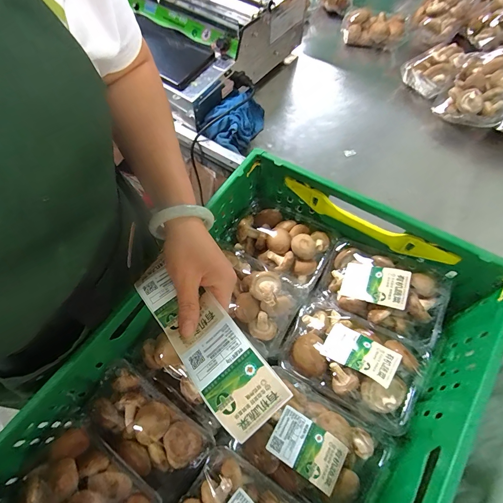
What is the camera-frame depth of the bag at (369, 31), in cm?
85.3
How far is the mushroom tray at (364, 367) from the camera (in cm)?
42.9
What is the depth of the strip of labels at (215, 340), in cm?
29.8
